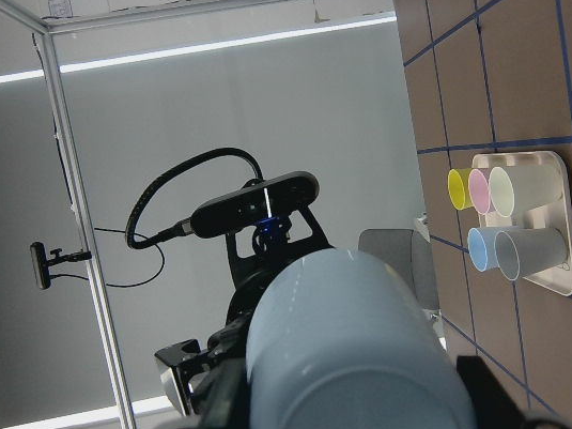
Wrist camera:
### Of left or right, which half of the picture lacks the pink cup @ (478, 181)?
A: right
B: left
B: left

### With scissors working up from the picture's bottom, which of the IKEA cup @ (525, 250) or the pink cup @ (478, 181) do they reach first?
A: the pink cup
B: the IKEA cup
B: the IKEA cup

